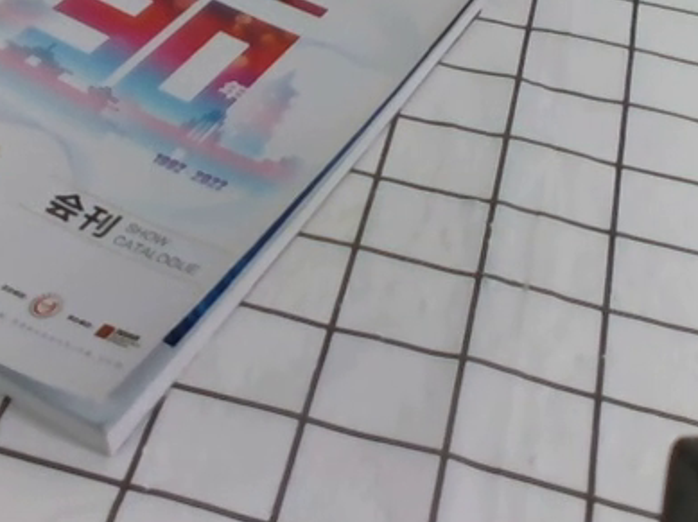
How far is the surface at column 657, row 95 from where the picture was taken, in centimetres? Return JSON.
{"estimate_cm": 49.5}
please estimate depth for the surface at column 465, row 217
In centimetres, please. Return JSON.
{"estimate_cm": 43.4}
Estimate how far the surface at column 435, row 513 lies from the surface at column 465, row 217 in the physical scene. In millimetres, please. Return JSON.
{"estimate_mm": 131}
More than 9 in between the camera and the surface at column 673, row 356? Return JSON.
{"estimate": true}
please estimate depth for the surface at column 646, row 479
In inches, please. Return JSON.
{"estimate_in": 14.4}
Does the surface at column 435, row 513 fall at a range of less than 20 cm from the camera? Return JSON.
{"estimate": false}
